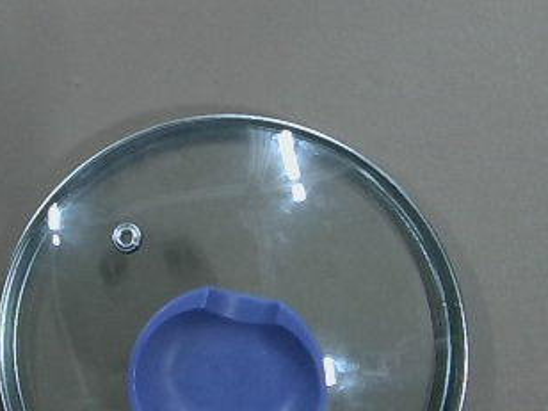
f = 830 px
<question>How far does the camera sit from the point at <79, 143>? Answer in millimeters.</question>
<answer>308mm</answer>
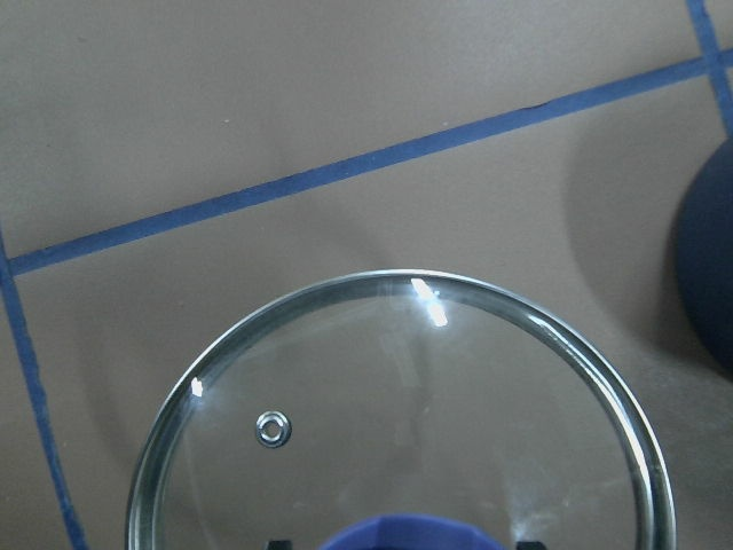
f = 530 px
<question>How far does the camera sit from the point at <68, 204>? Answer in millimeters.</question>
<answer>294mm</answer>
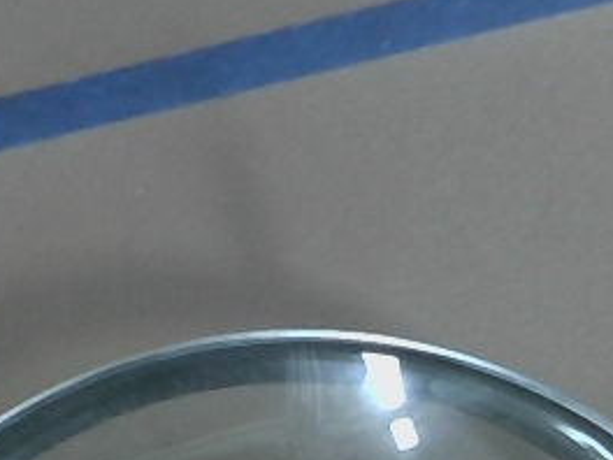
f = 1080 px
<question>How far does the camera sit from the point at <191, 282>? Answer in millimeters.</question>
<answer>203mm</answer>
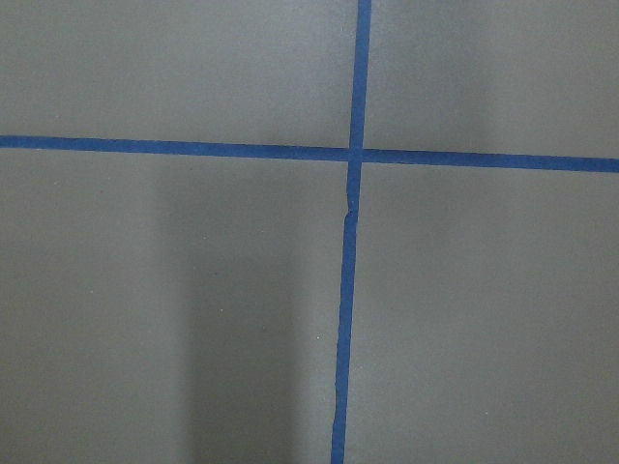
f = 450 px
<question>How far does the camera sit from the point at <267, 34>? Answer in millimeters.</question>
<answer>337mm</answer>
